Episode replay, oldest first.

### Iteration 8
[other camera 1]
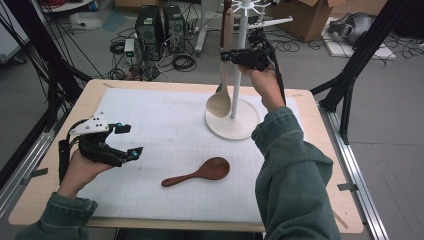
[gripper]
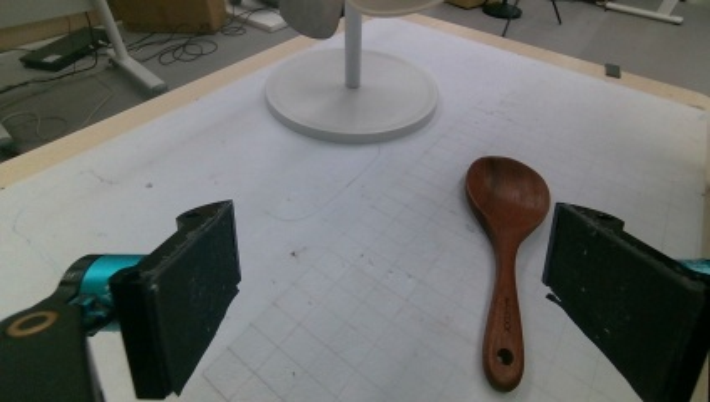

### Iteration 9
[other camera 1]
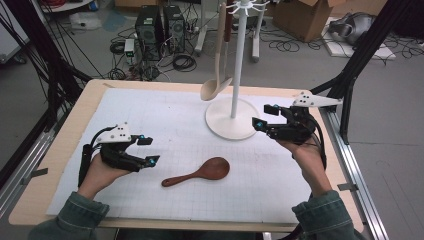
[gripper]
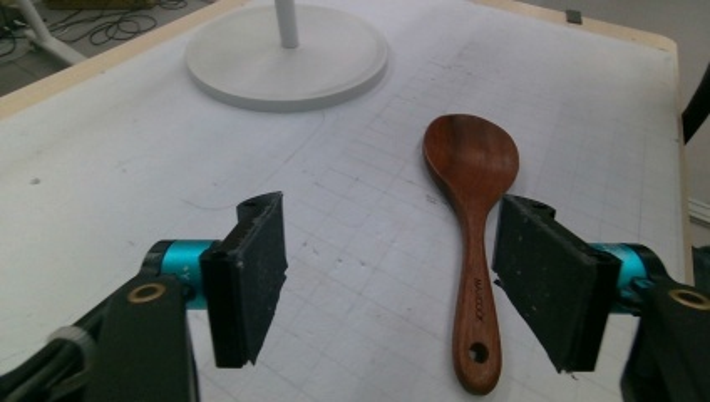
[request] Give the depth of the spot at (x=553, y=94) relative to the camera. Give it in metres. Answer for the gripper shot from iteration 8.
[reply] 0.475 meters
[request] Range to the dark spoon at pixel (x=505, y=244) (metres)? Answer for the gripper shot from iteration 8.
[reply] 0.275 meters
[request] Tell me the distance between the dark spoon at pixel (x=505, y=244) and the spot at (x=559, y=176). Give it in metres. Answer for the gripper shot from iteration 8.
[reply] 0.133 meters
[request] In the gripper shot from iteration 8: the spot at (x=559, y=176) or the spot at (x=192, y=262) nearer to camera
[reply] the spot at (x=192, y=262)
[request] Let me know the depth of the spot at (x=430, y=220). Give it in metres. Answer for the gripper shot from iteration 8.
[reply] 0.308 meters
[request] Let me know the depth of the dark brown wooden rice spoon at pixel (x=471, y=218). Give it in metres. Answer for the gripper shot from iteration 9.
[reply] 0.233 meters
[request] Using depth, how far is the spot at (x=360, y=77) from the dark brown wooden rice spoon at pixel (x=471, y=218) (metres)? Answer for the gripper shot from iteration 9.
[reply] 0.183 meters
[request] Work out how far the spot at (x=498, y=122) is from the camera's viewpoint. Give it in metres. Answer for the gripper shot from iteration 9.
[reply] 0.326 meters
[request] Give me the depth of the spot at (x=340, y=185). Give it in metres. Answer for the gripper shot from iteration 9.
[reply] 0.267 meters
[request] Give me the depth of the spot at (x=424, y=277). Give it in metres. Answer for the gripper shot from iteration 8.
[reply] 0.268 meters
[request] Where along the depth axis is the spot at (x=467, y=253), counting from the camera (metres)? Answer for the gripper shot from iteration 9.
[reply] 0.218 meters
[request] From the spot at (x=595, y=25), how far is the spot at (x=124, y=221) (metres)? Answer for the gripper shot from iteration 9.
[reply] 0.617 meters
